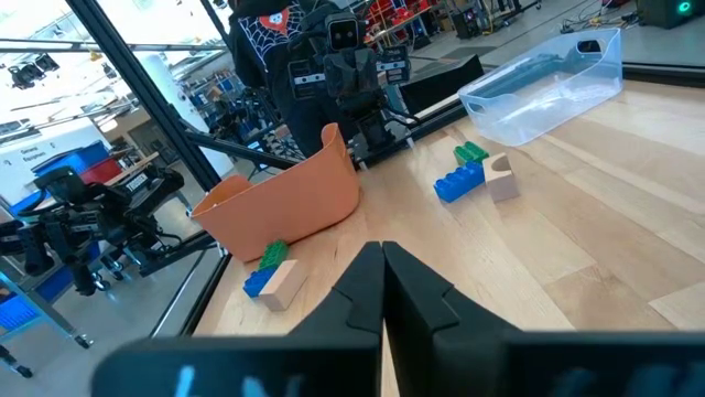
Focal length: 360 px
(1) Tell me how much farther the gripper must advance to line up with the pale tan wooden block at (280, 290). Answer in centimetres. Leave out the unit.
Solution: 26.7
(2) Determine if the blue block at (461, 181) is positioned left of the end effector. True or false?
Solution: false
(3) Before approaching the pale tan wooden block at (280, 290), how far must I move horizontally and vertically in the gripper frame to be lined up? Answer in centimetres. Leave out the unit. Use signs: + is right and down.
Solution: (-9.6, 20.4)
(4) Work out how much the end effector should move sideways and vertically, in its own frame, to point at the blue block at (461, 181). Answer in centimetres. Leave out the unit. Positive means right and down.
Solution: (13.0, 8.7)
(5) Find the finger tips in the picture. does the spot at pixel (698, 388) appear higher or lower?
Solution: lower
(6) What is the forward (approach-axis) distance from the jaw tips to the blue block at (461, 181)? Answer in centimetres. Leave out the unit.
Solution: 33.5
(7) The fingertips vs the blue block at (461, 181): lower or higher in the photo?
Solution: lower
